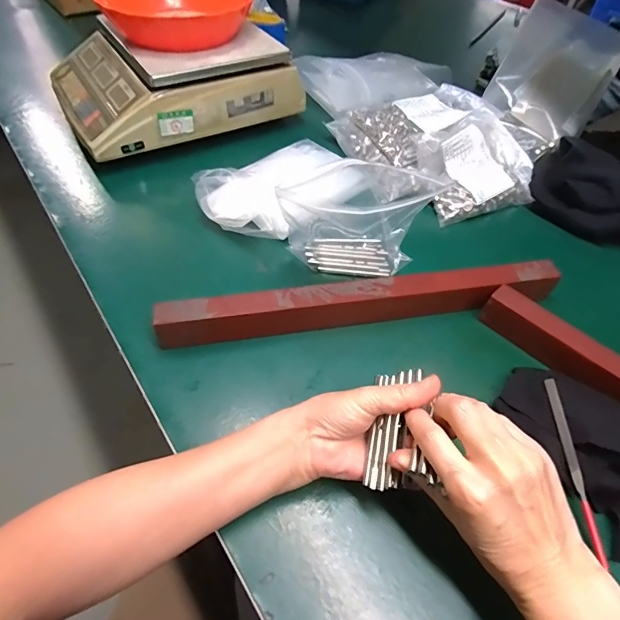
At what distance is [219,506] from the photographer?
10.92 inches

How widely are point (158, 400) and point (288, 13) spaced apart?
1235mm

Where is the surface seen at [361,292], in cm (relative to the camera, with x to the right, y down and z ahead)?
(4.8, -1.7, 39.5)

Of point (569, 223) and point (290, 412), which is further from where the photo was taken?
point (569, 223)

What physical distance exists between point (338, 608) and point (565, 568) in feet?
0.45

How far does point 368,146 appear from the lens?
1.946 ft

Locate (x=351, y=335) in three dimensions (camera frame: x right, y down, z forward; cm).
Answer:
(4.0, 2.5, 40.8)

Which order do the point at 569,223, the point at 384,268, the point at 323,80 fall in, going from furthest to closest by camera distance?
the point at 323,80, the point at 569,223, the point at 384,268

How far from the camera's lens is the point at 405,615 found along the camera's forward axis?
0.27 metres

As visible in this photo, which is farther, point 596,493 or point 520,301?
point 520,301

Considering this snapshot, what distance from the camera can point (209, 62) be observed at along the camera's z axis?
1.793 feet

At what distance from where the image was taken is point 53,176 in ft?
1.83

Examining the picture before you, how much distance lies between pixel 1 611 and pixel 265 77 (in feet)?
2.02

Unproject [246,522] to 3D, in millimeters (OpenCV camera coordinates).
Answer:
(-45, 150, 294)

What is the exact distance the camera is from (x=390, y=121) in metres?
0.58

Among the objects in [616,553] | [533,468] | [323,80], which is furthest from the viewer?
[323,80]

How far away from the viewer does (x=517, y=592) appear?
0.23 m

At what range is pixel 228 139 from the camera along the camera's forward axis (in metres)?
0.62

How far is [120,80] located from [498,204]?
0.53 metres

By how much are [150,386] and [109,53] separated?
52.6 centimetres

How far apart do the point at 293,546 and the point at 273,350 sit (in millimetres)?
166

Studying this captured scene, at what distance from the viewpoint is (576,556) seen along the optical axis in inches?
9.01

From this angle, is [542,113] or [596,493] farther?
[542,113]
